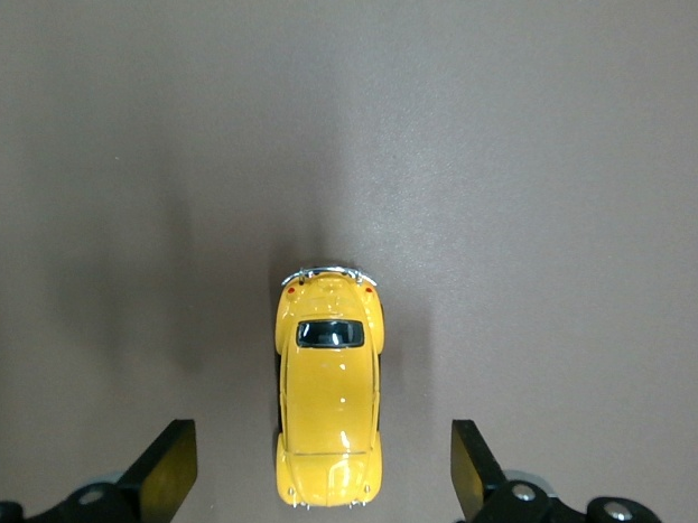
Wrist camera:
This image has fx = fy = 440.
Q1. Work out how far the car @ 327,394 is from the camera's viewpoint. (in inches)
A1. Approx. 6.4 in

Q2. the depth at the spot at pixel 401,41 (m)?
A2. Approx. 0.182 m

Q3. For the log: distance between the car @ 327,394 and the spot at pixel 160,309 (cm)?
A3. Approx. 8.5 cm

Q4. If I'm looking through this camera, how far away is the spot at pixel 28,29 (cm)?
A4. Approx. 17.2 cm

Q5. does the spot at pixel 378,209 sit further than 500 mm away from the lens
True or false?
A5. False

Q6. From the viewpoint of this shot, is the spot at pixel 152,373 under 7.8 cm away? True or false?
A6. False

